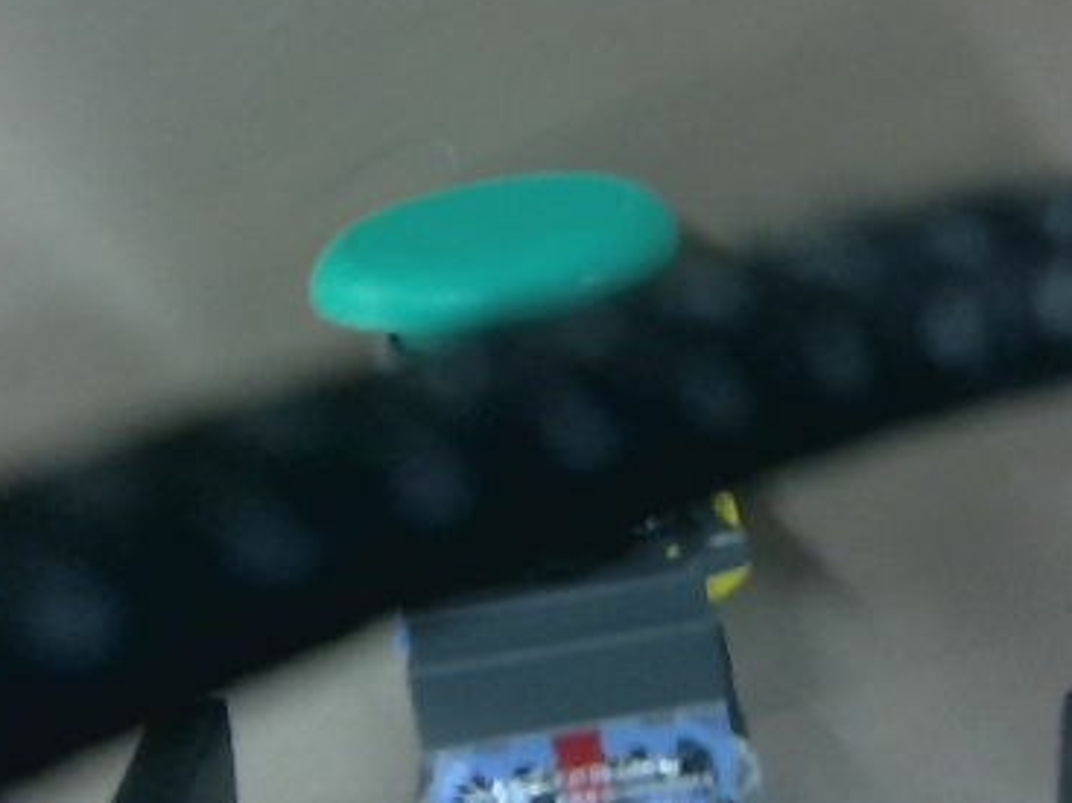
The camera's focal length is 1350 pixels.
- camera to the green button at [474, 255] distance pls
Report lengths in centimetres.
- 14.6 centimetres
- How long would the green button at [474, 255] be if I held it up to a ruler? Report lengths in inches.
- 1.6 inches
